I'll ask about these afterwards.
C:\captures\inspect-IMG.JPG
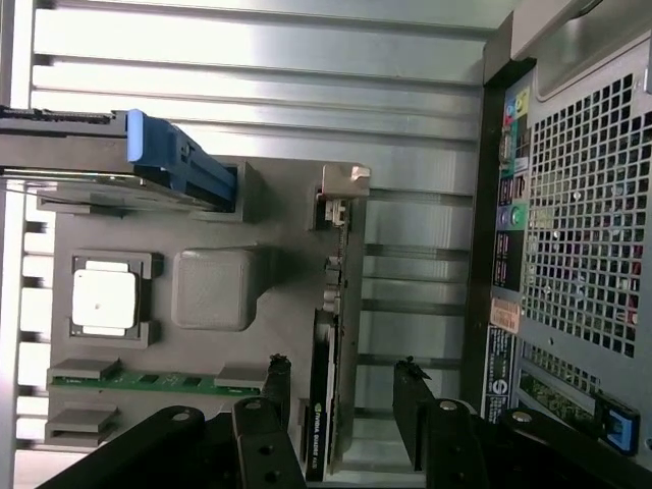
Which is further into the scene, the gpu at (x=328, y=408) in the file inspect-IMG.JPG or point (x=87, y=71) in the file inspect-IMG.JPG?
point (x=87, y=71) in the file inspect-IMG.JPG
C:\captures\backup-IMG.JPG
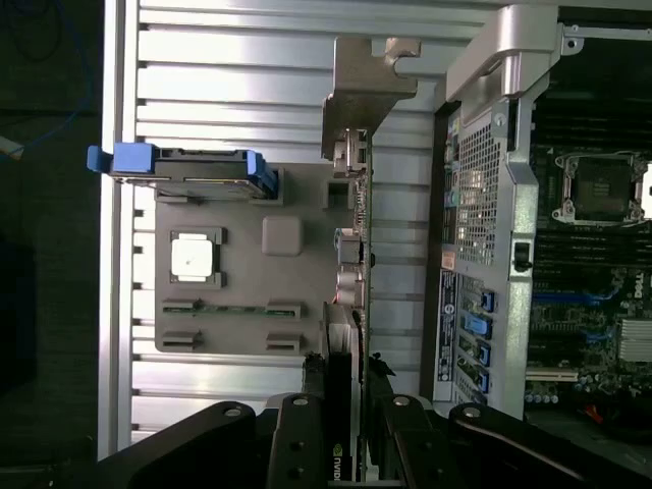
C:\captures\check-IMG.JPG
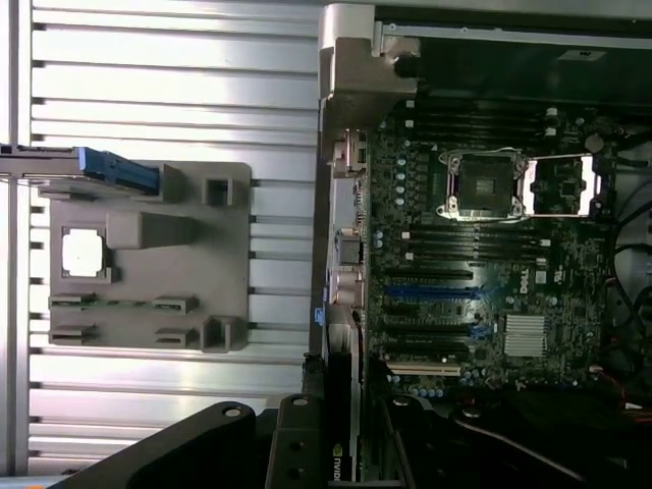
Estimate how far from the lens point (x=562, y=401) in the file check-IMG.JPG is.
about 39.5 centimetres
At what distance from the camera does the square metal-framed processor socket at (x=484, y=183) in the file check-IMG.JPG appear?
about 42.4 centimetres
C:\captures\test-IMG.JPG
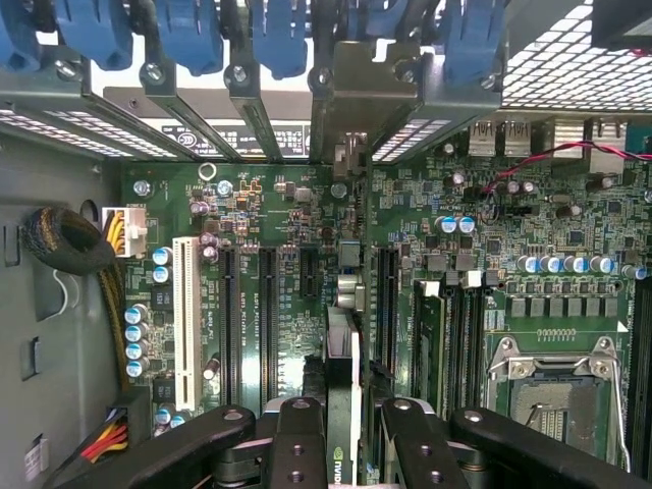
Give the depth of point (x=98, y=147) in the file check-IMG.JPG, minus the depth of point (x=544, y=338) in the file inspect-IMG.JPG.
23.7 centimetres
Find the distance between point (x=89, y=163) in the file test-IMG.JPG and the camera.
about 18.4 centimetres
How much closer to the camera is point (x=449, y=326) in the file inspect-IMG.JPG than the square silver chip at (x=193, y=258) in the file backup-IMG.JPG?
12.5 centimetres
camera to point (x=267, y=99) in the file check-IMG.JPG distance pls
about 44.0 centimetres
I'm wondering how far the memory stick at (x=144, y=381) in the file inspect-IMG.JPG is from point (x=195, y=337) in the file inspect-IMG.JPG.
about 4.2 centimetres
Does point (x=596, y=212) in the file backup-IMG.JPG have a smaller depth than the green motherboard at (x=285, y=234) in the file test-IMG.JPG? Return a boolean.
false
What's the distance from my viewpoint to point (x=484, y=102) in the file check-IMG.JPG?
about 42.0 centimetres
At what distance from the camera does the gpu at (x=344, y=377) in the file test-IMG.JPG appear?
about 13.4 centimetres
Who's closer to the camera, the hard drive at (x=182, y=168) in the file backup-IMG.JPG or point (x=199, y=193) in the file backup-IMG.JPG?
the hard drive at (x=182, y=168) in the file backup-IMG.JPG
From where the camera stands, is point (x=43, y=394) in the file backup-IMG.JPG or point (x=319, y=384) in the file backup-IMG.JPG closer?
point (x=319, y=384) in the file backup-IMG.JPG
